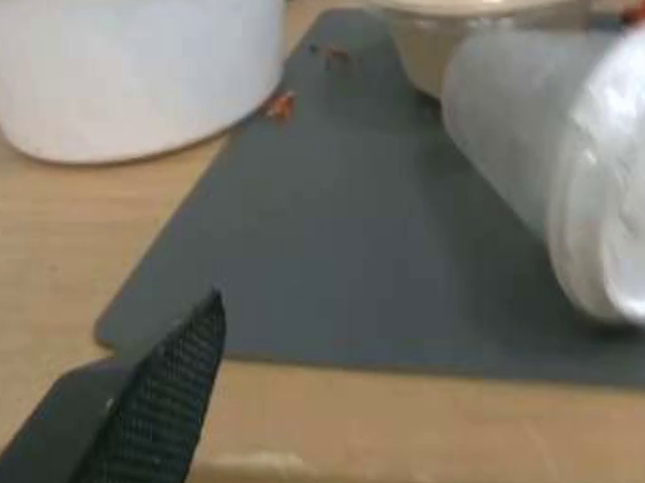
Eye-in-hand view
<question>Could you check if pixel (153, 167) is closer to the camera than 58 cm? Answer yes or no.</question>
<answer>yes</answer>
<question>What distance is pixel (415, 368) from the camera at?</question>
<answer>24.2 cm</answer>
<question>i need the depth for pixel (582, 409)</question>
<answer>21.2 cm</answer>
